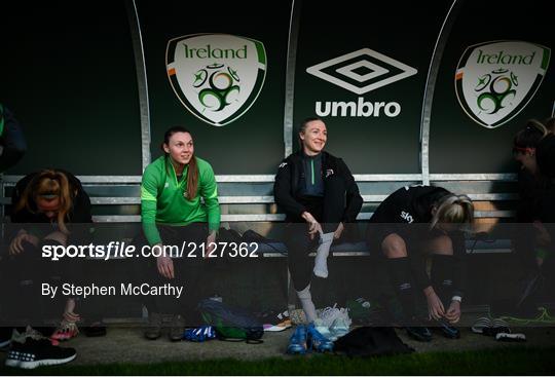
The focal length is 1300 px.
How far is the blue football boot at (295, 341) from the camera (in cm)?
809.4
